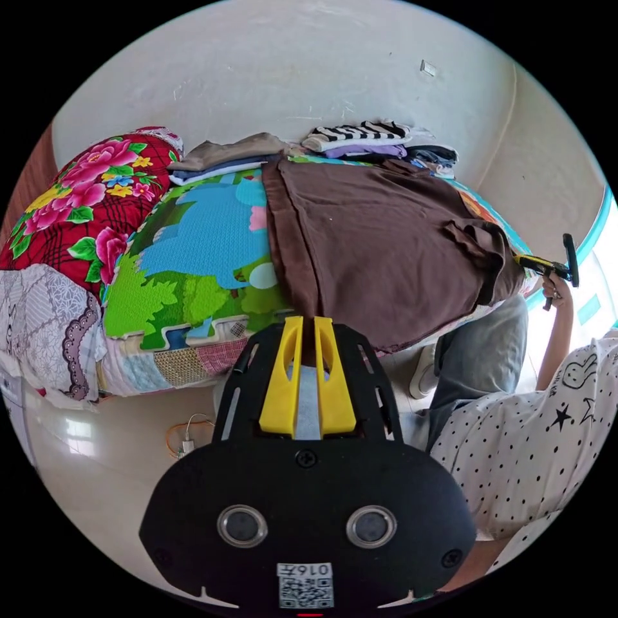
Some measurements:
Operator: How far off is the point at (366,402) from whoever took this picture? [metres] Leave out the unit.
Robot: 0.068
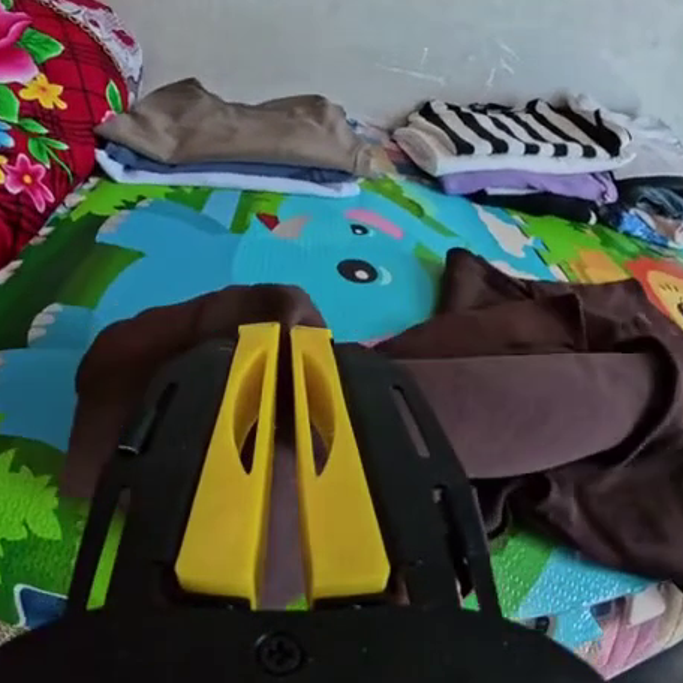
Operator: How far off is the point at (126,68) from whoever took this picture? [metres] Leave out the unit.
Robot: 0.723
